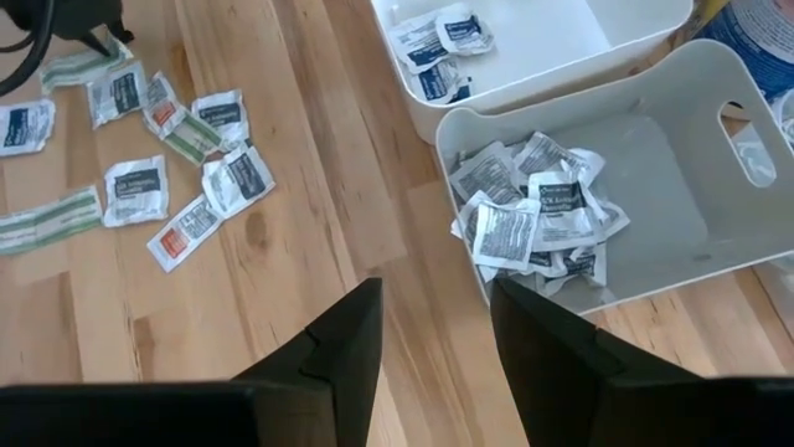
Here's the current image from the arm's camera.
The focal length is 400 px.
Q1. Are my finger tips less than 600 mm off from the white plastic bin at (695, 186)? Answer yes or no.
A1. Yes

